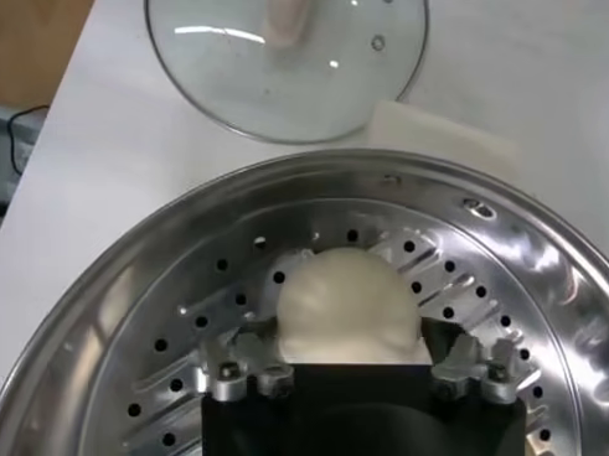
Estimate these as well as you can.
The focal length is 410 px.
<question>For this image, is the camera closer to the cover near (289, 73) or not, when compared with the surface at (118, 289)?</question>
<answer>Nope.</answer>
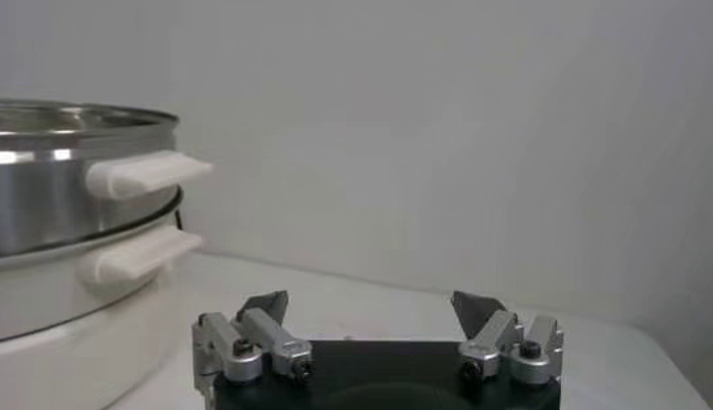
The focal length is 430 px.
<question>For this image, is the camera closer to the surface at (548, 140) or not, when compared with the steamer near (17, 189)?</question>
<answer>Nope.</answer>
